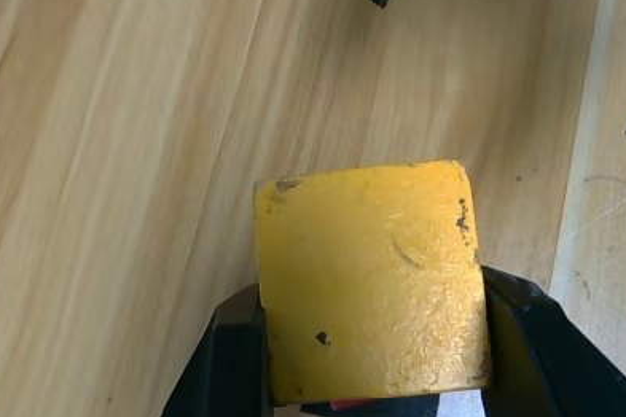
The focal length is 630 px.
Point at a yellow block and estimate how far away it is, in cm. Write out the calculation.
Pixel: (370, 271)
Opposite edges: (361, 170), (381, 396)
Size in the image = sqrt((381 - 361)^2 + (396 - 170)^2) = 227 px
Actual size ≈ 4.1 cm
Depth = focal length * actual size / size in the image = 630 * 4.1 / 227 = 11.4 cm
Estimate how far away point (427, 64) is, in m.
0.253
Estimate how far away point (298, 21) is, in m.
0.262
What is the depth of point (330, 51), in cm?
25.9
